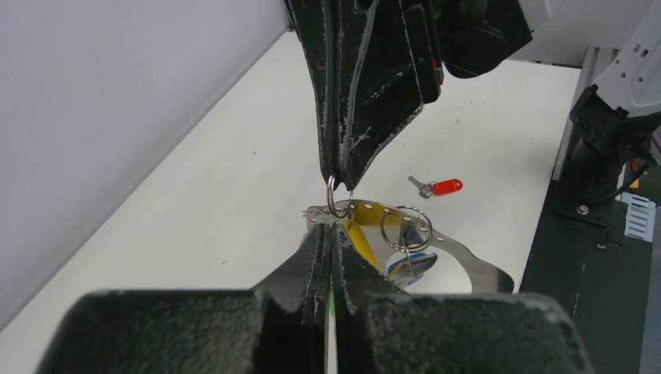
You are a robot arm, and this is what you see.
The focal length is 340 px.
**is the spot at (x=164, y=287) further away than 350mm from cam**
Yes

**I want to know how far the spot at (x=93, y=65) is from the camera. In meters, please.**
~0.572m

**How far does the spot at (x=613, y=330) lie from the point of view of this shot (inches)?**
~15.3in

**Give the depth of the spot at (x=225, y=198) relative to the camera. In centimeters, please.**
~61.6cm

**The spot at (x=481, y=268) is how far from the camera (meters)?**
~0.448m

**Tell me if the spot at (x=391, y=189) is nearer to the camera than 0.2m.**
No

